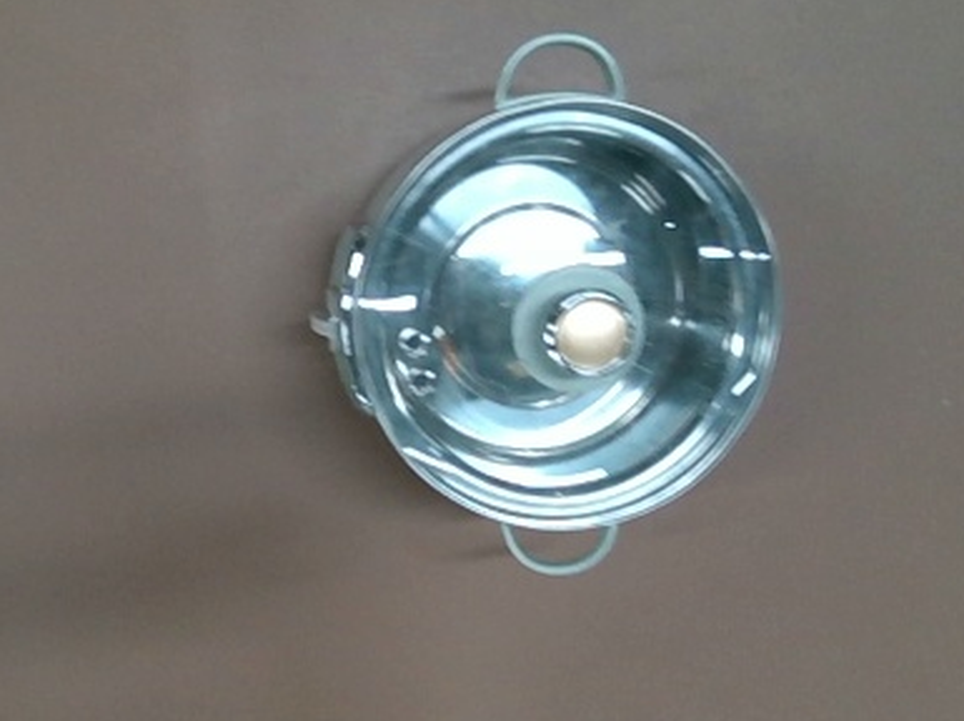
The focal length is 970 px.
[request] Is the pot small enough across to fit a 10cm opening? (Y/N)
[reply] N
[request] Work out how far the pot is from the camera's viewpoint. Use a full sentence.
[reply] The pot appears at a camera distance of 51.0cm.
